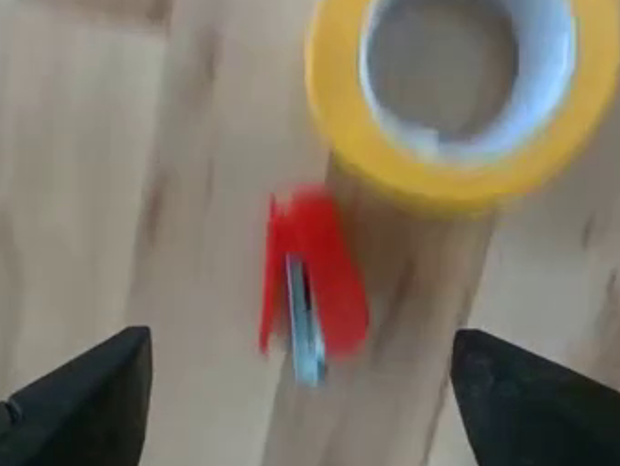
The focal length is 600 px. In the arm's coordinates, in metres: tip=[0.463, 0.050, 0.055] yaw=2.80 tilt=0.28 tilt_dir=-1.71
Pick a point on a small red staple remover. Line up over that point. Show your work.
Small red staple remover: at (312, 287)
Spot straight below the gripper: (302, 333)
Offset right in the picture ~ 0.003 m
Offset up in the picture ~ 0.012 m
Picture right, in the arm's axes = (cos(yaw), sin(yaw)) = (cos(2.80), sin(2.80)) = (-0.942, 0.335)
Picture up, in the arm's axes = (-sin(yaw), cos(yaw)) = (-0.335, -0.942)
Move = offset right * picture right + offset up * picture up = 0.003 * (-0.942, 0.335) + 0.012 * (-0.335, -0.942) = (-0.007, -0.010) m
Target = tip + move = (0.463, 0.050) + (-0.007, -0.010) = (0.456, 0.040) m
Distance to move = sqrt((-0.007)**2 + (-0.010)**2) = 0.012 m
Lined up before moving (within 0.02 m)? 0.012 < 0.02, so yes
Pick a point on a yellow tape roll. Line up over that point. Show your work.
Yellow tape roll: at (466, 61)
Spot straight below the gripper: (302, 333)
Offset right in the picture ~ 0.040 m
Offset up in the picture ~ 0.065 m
Picture right, in the arm's axes = (cos(yaw), sin(yaw)) = (cos(2.80), sin(2.80)) = (-0.942, 0.335)
Picture up, in the arm's axes = (-sin(yaw), cos(yaw)) = (-0.335, -0.942)
Move = offset right * picture right + offset up * picture up = 0.040 * (-0.942, 0.335) + 0.065 * (-0.335, -0.942) = (-0.059, -0.048) m
Target = tip + move = (0.463, 0.050) + (-0.059, -0.048) = (0.404, 0.002) m
Distance to move = sqrt((-0.059)**2 + (-0.048)**2) = 0.076 m
Lined up before moving (within 0.02 m)? 0.076 >= 0.02, so no
